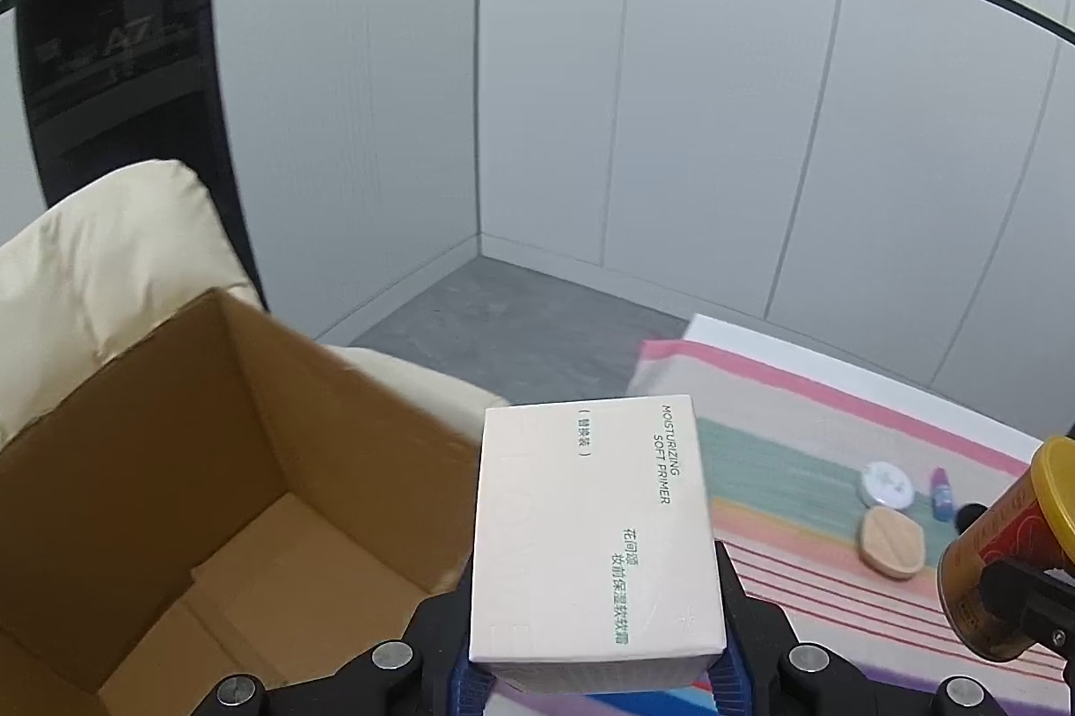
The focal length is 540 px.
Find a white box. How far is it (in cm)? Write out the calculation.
Pixel: (592, 544)
Endpoints: (473, 555), (712, 539)
Apparent size = √((712 − 473)² + (555 − 539)²) = 240 px
Physical size ≈ 4.2 cm
Depth = focal length × physical size ÷ apparent size = 540 × 4.2 ÷ 240 = 9.4 cm
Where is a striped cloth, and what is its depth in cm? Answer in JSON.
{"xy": [787, 444], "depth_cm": 48.9}
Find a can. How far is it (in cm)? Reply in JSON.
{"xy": [1047, 515], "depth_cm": 11.6}
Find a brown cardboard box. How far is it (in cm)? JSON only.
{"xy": [226, 504], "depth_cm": 37.5}
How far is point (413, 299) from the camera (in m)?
1.45
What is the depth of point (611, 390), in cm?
123.2
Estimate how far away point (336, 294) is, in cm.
118.7
